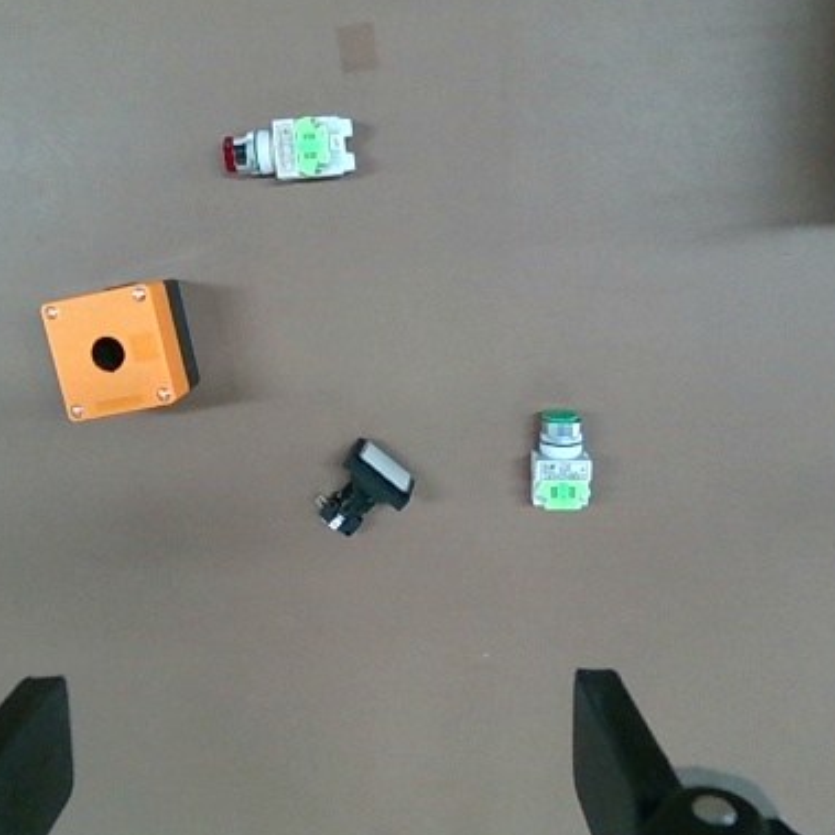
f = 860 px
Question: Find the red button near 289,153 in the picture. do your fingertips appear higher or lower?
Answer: lower

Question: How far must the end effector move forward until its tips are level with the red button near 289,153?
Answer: 39.1 centimeters

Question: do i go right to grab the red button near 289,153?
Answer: nope

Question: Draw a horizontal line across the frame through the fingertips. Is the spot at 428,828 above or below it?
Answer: below

